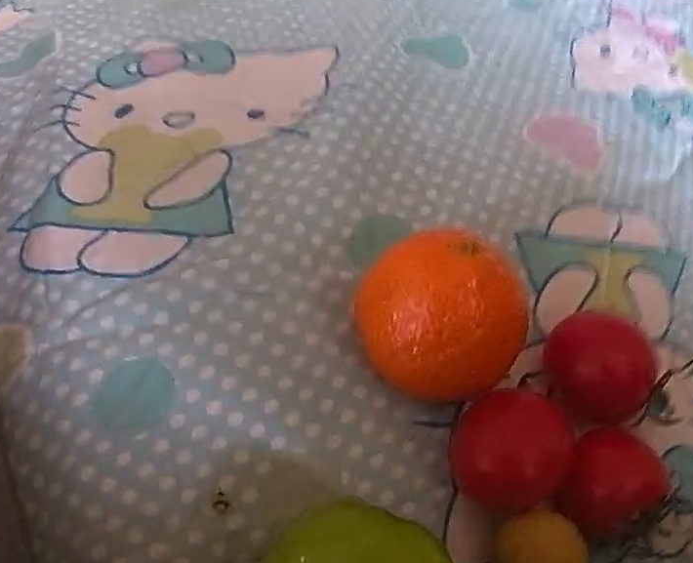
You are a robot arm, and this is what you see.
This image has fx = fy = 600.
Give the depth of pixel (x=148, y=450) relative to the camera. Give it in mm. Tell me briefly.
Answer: The z-distance from the camera to pixel (x=148, y=450) is 131 mm.
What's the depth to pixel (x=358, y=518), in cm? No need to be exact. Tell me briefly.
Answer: Relative to the camera, pixel (x=358, y=518) sits at a depth of 10 cm.
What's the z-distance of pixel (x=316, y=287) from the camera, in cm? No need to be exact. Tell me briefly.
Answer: From the viewpoint of this photo, pixel (x=316, y=287) is 16 cm away.
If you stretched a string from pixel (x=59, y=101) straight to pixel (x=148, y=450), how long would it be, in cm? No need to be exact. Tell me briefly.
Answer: The direct distance between pixel (x=59, y=101) and pixel (x=148, y=450) works out to 14 cm.
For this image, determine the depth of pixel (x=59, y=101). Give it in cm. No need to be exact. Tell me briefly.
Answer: From the viewpoint of this photo, pixel (x=59, y=101) is 19 cm away.
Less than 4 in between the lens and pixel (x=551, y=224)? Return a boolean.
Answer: False
